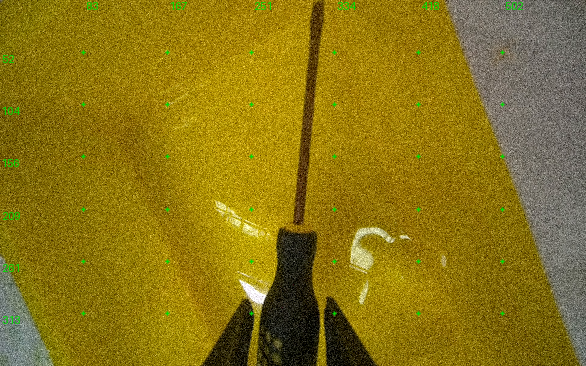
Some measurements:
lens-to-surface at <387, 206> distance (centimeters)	13
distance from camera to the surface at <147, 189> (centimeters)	15
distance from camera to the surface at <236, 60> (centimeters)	13
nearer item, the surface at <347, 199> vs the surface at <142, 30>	surface at <142, 30>
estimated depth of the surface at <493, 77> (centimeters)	11
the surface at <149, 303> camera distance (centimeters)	12
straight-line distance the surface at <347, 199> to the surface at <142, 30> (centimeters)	13
